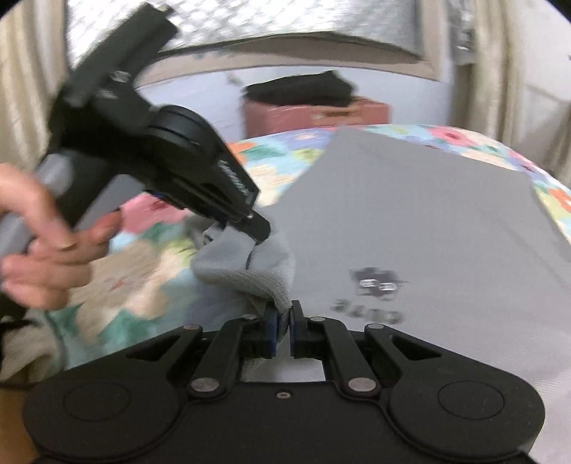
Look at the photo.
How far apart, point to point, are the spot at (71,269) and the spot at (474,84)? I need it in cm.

144.7 cm.

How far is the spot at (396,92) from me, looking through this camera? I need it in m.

0.990 m.

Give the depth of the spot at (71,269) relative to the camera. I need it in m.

0.124 m.

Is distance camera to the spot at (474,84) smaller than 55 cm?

No.

